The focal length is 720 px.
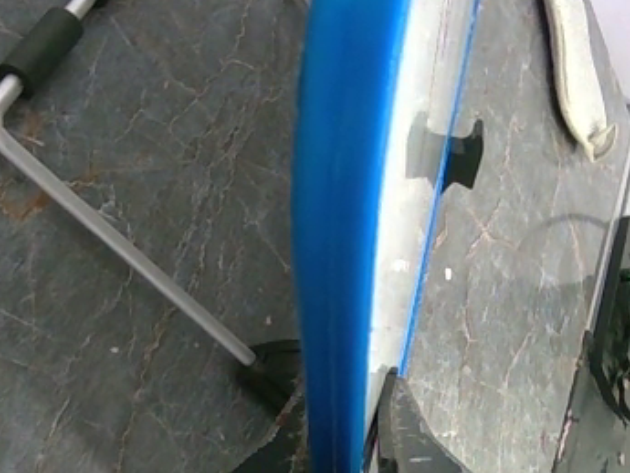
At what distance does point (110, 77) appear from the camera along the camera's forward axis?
0.714 ft

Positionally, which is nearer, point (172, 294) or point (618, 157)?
point (172, 294)

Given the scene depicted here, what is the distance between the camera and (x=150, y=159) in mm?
222

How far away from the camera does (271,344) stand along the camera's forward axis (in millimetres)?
241

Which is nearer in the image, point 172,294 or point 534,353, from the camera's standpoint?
point 172,294

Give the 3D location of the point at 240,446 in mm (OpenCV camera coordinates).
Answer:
(-24, 67, 224)

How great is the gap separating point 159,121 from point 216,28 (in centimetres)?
4.9

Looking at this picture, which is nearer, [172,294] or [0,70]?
[0,70]

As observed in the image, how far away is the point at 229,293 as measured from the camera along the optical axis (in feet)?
0.77

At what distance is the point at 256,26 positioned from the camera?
0.28 meters

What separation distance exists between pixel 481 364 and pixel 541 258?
126mm

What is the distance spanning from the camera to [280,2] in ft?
0.96

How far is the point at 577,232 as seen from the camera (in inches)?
20.85

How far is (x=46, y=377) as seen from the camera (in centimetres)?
18.0

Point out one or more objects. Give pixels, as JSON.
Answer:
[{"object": "bent wire stand", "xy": [134, 254]}]

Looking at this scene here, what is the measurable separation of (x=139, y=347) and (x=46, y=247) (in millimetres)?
38

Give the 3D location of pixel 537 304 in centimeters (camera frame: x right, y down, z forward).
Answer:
(13.9, 4.2, 43.9)

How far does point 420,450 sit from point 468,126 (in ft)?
1.06
